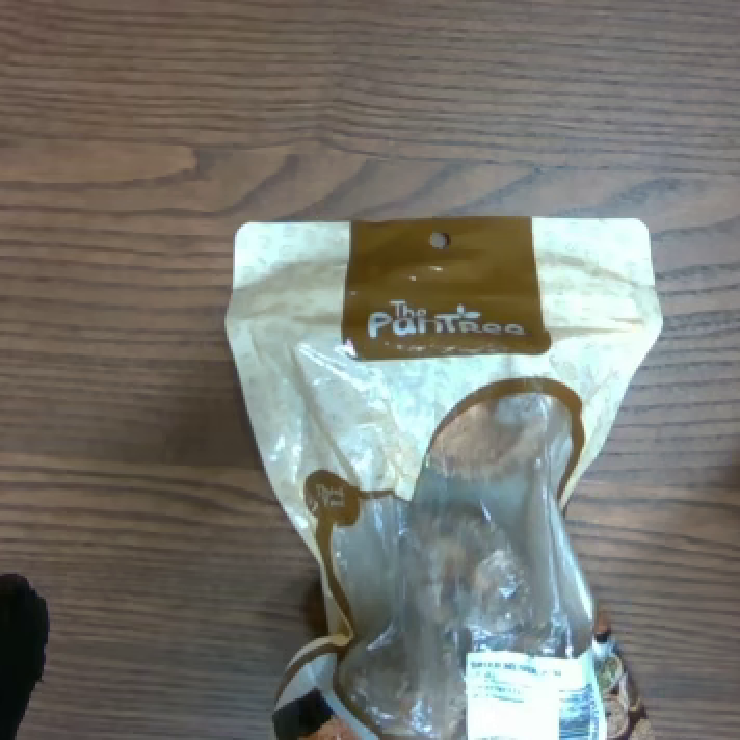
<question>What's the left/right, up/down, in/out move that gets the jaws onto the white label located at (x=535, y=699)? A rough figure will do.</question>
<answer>47 mm right; 128 mm down; 87 mm forward</answer>
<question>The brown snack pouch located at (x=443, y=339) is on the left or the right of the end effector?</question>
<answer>Right</answer>
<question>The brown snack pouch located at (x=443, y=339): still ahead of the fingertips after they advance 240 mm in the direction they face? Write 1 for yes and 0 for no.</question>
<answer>0</answer>
